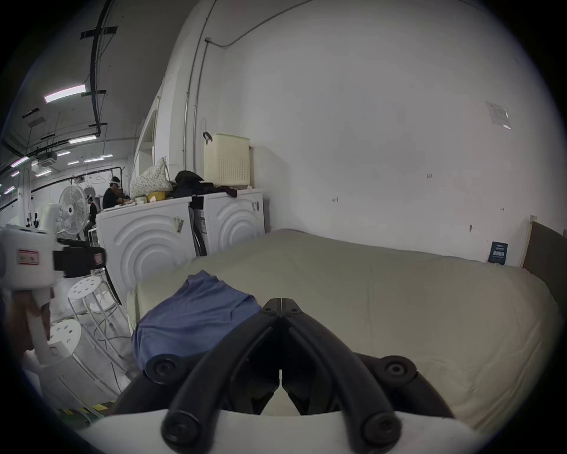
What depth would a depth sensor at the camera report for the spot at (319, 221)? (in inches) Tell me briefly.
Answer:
49.3 inches.
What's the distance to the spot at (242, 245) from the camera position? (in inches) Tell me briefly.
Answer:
Depth: 39.8 inches.
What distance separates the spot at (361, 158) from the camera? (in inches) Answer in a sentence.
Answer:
The spot at (361, 158) sits about 37.9 inches away.
